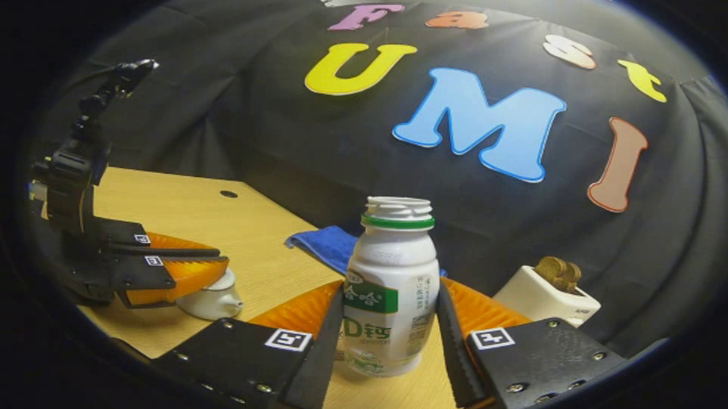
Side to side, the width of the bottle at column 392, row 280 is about 0.051 metres.
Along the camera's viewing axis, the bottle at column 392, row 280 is 0.117 metres out.
